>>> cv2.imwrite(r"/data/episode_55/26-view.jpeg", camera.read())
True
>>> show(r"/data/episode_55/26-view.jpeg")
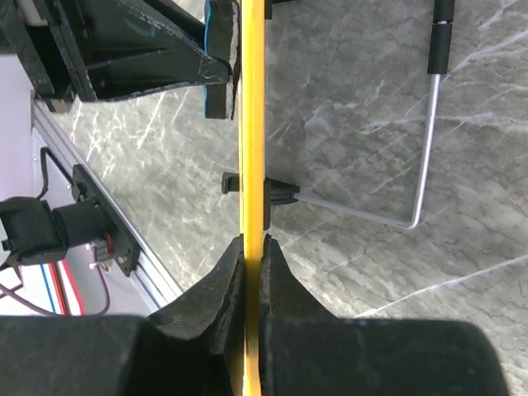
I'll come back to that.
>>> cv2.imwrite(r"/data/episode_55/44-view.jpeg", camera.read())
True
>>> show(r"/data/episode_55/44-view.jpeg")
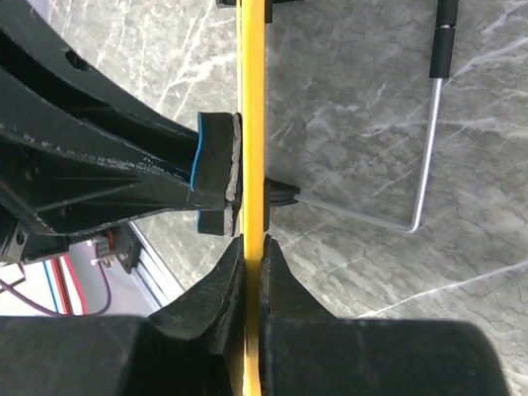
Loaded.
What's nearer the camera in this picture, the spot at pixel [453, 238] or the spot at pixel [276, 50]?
The spot at pixel [453, 238]

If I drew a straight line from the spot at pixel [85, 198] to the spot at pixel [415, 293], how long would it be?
0.211m

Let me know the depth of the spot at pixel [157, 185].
0.166m

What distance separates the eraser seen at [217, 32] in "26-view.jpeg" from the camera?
0.212m

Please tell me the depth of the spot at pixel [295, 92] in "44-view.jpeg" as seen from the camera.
0.291m

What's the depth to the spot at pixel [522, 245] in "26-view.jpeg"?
0.207m

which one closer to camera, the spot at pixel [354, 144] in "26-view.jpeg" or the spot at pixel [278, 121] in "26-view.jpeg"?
The spot at pixel [354, 144] in "26-view.jpeg"

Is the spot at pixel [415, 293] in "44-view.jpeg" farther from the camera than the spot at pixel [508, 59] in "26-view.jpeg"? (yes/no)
Yes

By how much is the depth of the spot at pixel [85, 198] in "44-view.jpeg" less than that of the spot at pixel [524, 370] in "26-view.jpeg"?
0.060m

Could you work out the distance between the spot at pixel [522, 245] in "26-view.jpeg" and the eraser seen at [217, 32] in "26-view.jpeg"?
0.204m

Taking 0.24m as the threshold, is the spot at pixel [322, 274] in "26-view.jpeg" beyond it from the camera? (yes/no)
Yes

